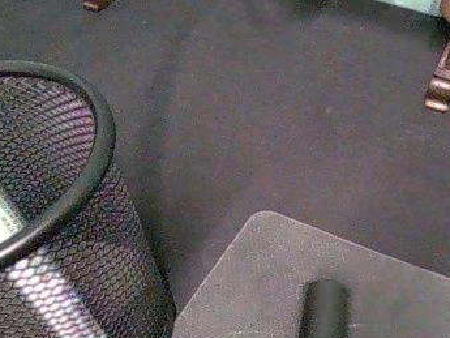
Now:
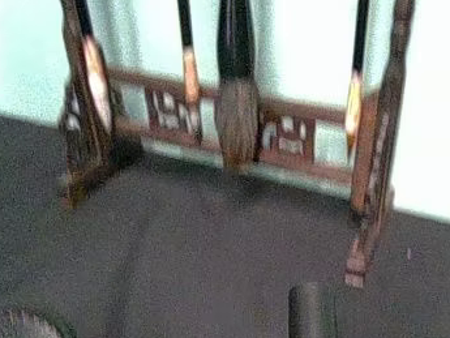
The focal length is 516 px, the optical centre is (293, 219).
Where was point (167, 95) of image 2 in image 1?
out of view
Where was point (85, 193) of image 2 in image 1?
out of view
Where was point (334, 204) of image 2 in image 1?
[415, 19]
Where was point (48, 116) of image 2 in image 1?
out of view
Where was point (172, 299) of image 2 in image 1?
[219, 114]
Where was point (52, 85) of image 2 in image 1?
out of view
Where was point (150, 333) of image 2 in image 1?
[194, 149]
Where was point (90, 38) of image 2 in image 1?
out of view
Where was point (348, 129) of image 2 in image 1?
out of view
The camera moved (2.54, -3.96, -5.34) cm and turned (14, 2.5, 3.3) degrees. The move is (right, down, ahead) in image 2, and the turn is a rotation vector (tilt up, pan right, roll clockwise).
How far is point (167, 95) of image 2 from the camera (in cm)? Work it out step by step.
Match in image 1: out of view, so can't triangulate
Depth: about 39.9 cm
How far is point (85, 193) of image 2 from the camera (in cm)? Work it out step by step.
Match in image 1: out of view, so can't triangulate
Depth: about 44.6 cm
